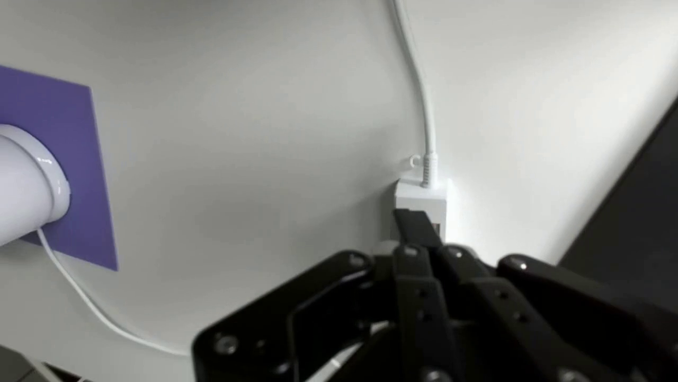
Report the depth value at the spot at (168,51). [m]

around 0.385 m

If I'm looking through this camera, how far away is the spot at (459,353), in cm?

around 7.9 cm

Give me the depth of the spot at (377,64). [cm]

around 34.0 cm

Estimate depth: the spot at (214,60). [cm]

around 37.7 cm

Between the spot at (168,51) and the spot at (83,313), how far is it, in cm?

around 46.7 cm

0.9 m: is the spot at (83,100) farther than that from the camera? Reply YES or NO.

NO

